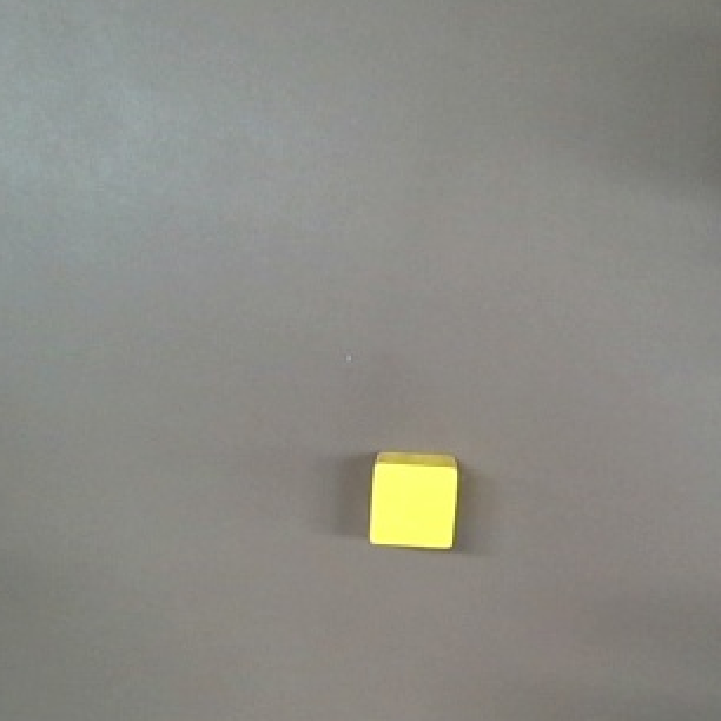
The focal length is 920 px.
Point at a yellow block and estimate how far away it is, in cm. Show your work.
Pixel: (413, 495)
Edges: (411, 545), (417, 455)
Span in the image = √((417 − 411)² + (545 − 455)²) = 90 px
True span ≈ 5.3 cm
Distance = focal length × true span / span in the image = 920 × 5.3 / 90 = 54.2 cm
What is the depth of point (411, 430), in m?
0.578
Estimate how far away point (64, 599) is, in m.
0.593
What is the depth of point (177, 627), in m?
0.598
